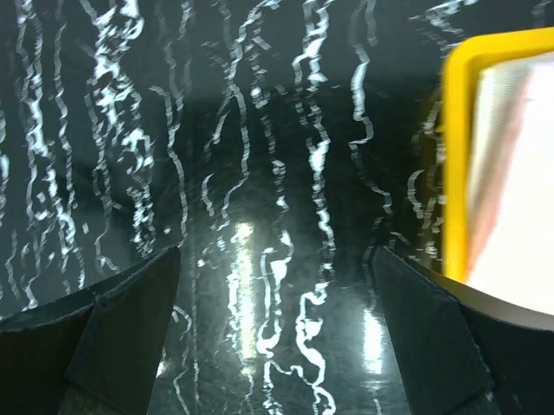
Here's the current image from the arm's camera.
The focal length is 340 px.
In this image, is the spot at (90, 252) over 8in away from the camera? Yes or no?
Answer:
yes
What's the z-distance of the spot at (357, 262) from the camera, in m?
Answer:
It's 0.300m away.
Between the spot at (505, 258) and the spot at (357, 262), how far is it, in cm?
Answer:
Estimated: 11.5cm.
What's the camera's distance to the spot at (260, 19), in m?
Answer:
The depth is 0.310m.
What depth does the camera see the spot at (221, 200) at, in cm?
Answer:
The depth is 32.9cm.
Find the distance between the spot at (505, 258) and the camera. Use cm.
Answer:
21.5cm, roughly.
